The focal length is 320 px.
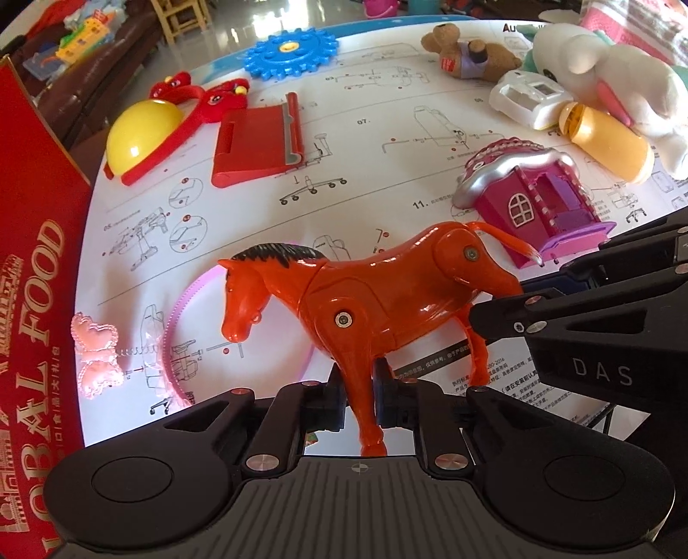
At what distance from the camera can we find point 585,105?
0.705ft

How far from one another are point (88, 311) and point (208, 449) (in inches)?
9.63

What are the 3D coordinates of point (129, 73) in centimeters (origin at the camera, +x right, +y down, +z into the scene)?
(-133.4, -128.2, 118.9)

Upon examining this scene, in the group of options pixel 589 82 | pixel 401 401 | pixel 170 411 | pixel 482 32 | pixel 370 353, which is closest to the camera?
pixel 401 401

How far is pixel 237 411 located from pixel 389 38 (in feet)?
1.544

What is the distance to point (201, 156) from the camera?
0.872 feet

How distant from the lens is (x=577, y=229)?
168 millimetres

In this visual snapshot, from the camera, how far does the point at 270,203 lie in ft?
0.768

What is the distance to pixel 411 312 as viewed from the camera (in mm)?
144

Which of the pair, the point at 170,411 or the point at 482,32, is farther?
the point at 482,32

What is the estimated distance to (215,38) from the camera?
1573mm

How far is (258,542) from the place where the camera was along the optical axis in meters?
0.038

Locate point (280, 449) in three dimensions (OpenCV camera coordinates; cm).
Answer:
(-1.7, 3.5, 6.4)

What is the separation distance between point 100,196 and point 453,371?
0.381 meters

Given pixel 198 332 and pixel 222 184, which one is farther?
pixel 222 184

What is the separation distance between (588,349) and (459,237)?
0.285 ft

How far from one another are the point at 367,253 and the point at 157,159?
238 mm

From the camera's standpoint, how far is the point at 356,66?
31.7 centimetres

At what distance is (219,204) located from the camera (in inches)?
9.38

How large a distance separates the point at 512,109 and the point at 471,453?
29.5cm

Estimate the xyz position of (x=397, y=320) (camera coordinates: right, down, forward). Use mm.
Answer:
(18, 13, 143)

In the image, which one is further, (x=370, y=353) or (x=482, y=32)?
(x=482, y=32)

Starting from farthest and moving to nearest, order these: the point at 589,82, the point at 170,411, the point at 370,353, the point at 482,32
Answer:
the point at 482,32 → the point at 589,82 → the point at 170,411 → the point at 370,353
